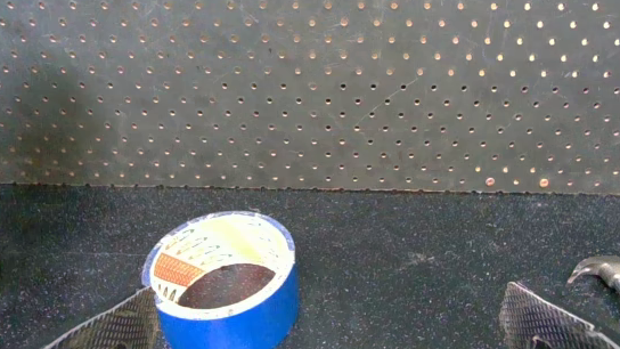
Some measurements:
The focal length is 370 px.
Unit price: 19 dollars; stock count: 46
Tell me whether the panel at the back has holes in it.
Yes, it does.

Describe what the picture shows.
A roll of blue tape sits on a dark speckled surface in front of a grey perforated panel, with gripper fingers at the bottom and part of a metal object at the right edge.

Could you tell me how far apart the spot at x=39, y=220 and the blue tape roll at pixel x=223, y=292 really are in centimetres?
20.6 centimetres.

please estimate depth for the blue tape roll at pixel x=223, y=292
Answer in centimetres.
27.2 centimetres.

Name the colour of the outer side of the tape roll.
The outer side of the tape roll is blue.

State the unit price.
The unit price is 19 dollars.

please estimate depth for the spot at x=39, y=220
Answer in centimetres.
35.2 centimetres.

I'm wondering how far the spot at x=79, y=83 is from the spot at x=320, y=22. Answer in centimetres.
22.6 centimetres.

